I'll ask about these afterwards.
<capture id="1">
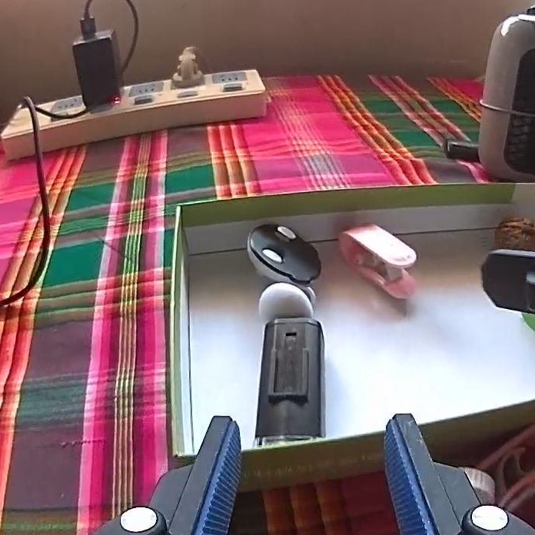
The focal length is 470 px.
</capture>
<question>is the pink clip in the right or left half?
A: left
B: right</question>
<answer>B</answer>
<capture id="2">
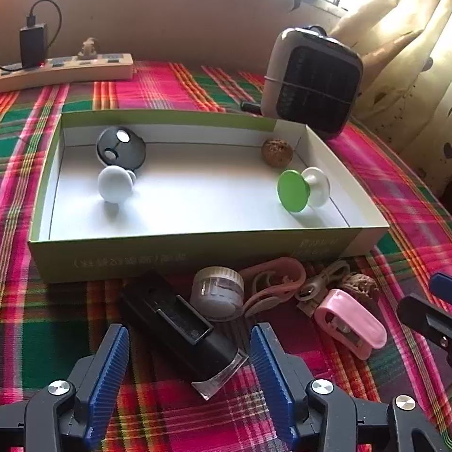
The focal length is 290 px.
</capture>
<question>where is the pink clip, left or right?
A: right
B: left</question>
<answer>A</answer>
